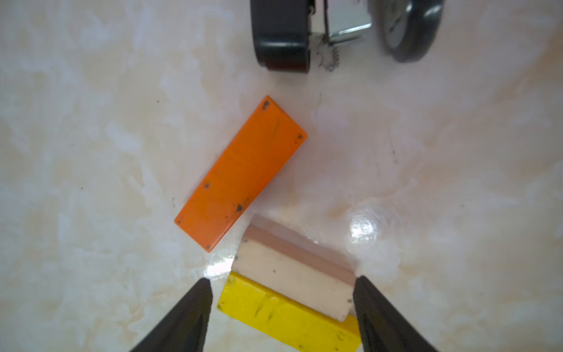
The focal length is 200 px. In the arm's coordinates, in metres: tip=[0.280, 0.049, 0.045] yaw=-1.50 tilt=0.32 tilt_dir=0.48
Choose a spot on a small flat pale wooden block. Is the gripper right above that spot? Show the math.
Small flat pale wooden block: at (293, 279)
Where the gripper would land: (285, 262)
Error right in the picture: about 0.005 m
Error up in the picture: about -0.009 m
Picture right, in the arm's axes = (cos(yaw), sin(yaw)) = (cos(-1.50), sin(-1.50)) = (0.071, -0.997)
Picture up, in the arm's axes = (-sin(yaw), cos(yaw)) = (0.997, 0.071)
Move = error right * picture right + error up * picture up = 0.005 * (0.071, -0.997) + (-0.009) * (0.997, 0.071) = (-0.009, -0.006) m
Target = tip + move = (0.280, 0.049) + (-0.009, -0.006) = (0.271, 0.043) m
Distance to move = sqrt((-0.009)^2 + (-0.006)^2) = 0.011 m
Lined up (within 0.02 m)? 0.011 < 0.02, so yes
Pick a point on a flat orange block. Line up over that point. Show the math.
Flat orange block: at (241, 173)
Where the gripper would land: (285, 262)
Error right in the picture: about -0.025 m
Error up in the picture: about 0.049 m
Picture right, in the arm's axes = (cos(yaw), sin(yaw)) = (cos(-1.50), sin(-1.50)) = (0.071, -0.997)
Picture up, in the arm's axes = (-sin(yaw), cos(yaw)) = (0.997, 0.071)
Move = error right * picture right + error up * picture up = -0.025 * (0.071, -0.997) + 0.049 * (0.997, 0.071) = (0.047, 0.028) m
Target = tip + move = (0.280, 0.049) + (0.047, 0.028) = (0.327, 0.077) m
Distance to move = sqrt(0.047^2 + 0.028^2) = 0.055 m
Lined up to begin with (within 0.02 m)? 0.055 >= 0.02, so no
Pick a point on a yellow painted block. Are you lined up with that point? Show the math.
Yellow painted block: at (283, 316)
Where the gripper would land: (285, 262)
Error right in the picture: about 0.000 m
Error up in the picture: about -0.034 m
Picture right, in the arm's axes = (cos(yaw), sin(yaw)) = (cos(-1.50), sin(-1.50)) = (0.071, -0.997)
Picture up, in the arm's axes = (-sin(yaw), cos(yaw)) = (0.997, 0.071)
Move = error right * picture right + error up * picture up = 0.000 * (0.071, -0.997) + (-0.034) * (0.997, 0.071) = (-0.034, -0.002) m
Target = tip + move = (0.280, 0.049) + (-0.034, -0.002) = (0.246, 0.047) m
Distance to move = sqrt((-0.034)^2 + (-0.002)^2) = 0.034 m
Lined up (within 0.02 m)? 0.034 >= 0.02, so no
